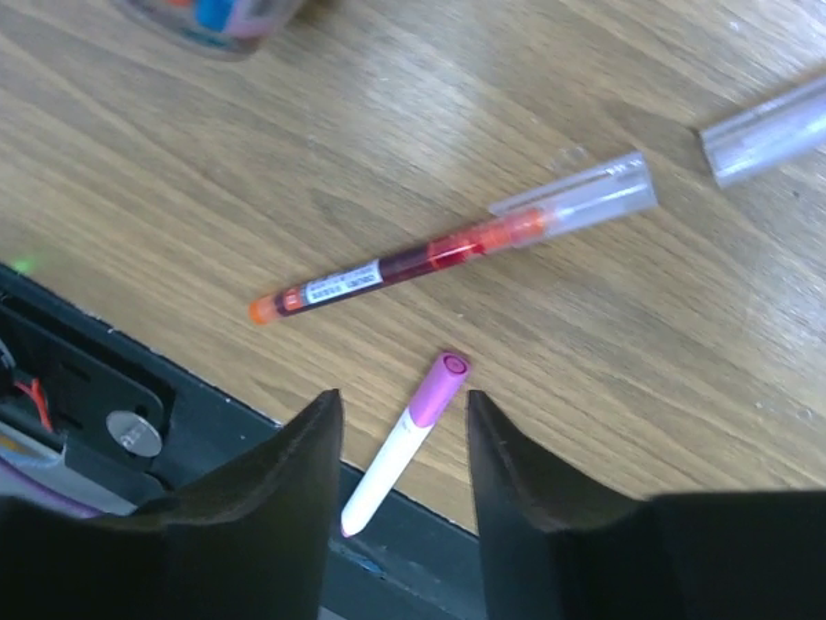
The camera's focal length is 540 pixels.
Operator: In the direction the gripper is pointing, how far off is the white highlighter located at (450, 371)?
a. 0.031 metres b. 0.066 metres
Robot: a.
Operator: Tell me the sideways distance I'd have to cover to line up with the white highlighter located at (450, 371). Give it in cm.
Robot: 1.5 centimetres to the right
